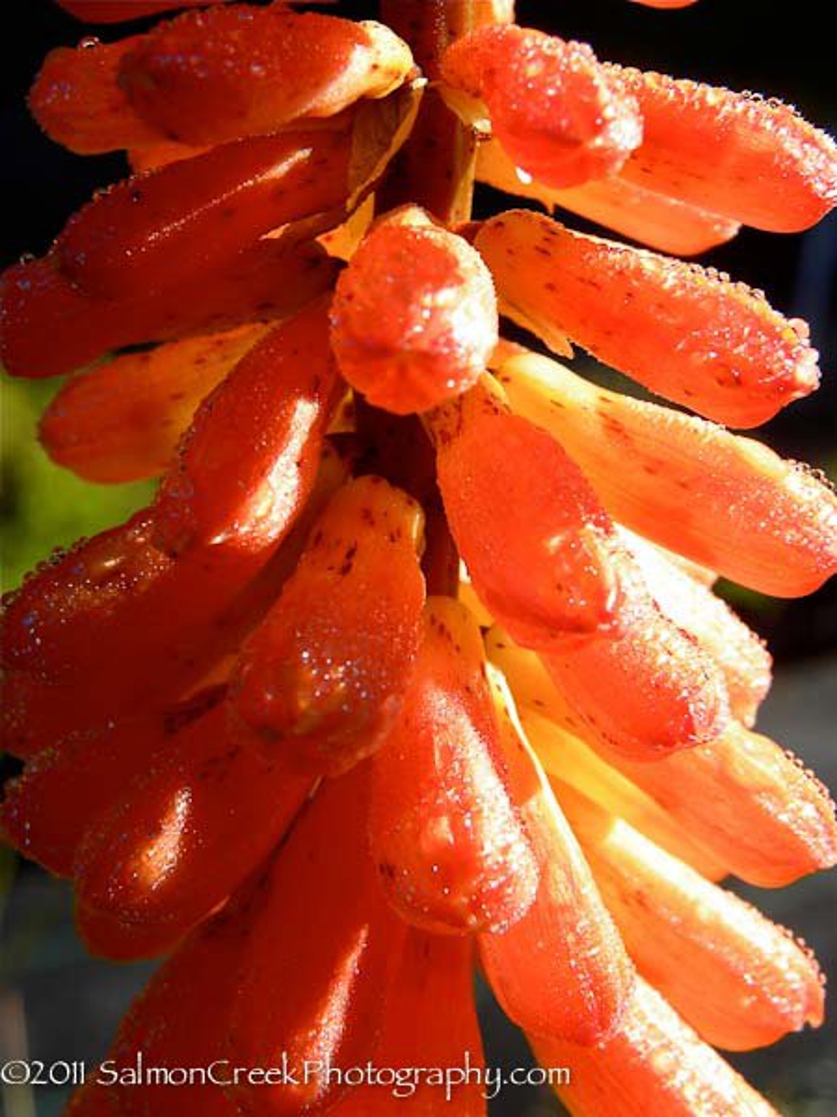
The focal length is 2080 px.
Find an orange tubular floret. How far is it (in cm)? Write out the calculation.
Position in the image: (560, 922)
Endpoints: (497, 676), (575, 1041)
Apparent size = sqrt((575 - 497)^2 + (1041 - 676)^2) = 373 px
Actual size ≈ 2.7 cm
Distance = focal length * actual size / apparent size = 2080 * 2.7 / 373 = 15.1 cm
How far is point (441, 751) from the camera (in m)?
0.146
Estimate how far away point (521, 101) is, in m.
0.133
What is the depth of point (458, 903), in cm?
13.9
